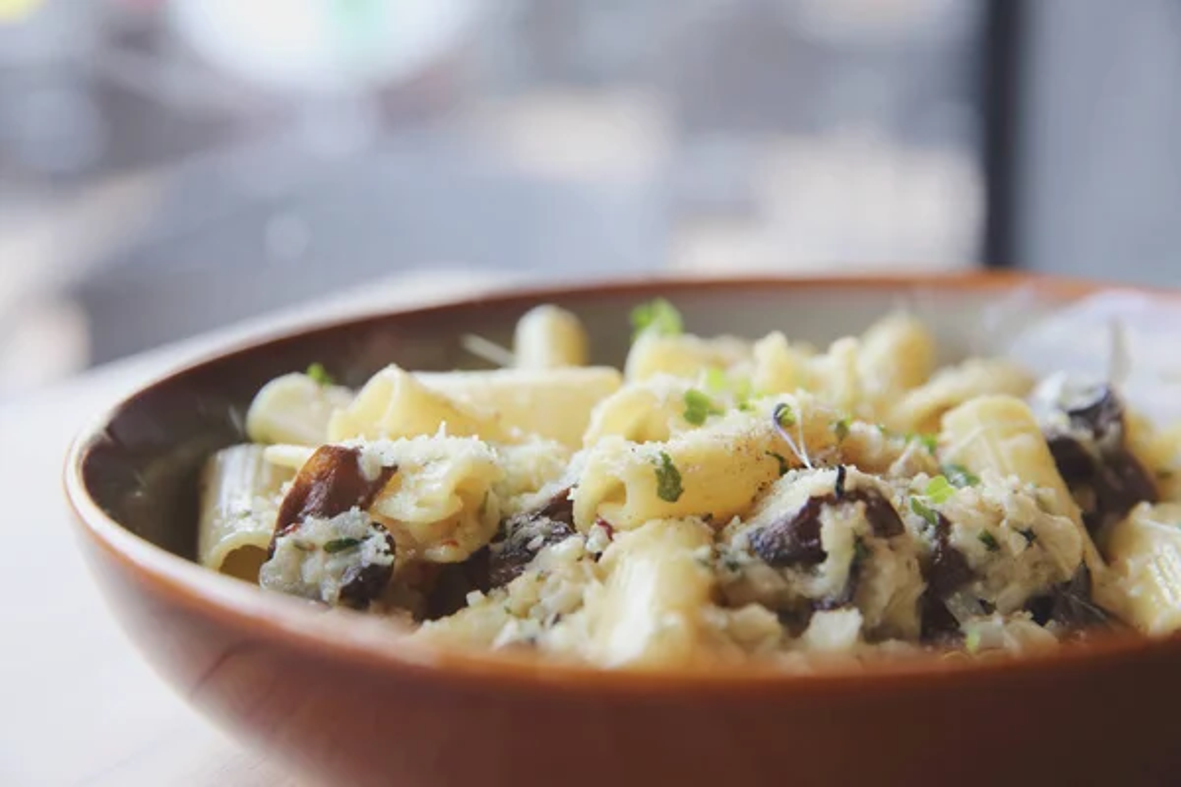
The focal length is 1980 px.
What would the rigatoni pasta tube at (697,467) measure tip to tip? (in mm) Leave out the unit.
43
How far should the jaws open to grab the dark mushroom piece at (345,545)? (in mm) Leave out the unit.
18
Would the rigatoni pasta tube at (697,467) make it through a 30 mm-wide passage? (yes/no)
Yes.
I want to know how far the sliced mushroom at (1099,459) is from the dark mushroom piece at (345,545). (in mm) Leave out the unit.
149
Could a parallel gripper set to 30 mm close around the penne pasta at (239,510)? (yes/no)
Yes.
